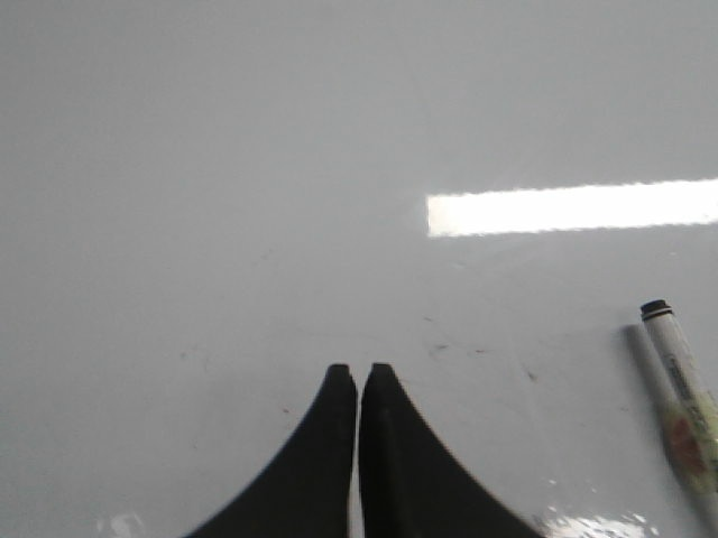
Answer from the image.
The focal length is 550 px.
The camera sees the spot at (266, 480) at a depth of 7.2 cm.
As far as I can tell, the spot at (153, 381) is 31.7 cm from the camera.
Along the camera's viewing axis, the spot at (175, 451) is 30.3 cm out.
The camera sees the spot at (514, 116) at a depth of 37.1 cm.
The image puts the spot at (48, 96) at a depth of 39.5 cm.
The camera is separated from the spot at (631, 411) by 29.9 cm.
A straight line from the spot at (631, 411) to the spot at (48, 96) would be 42.5 cm long.
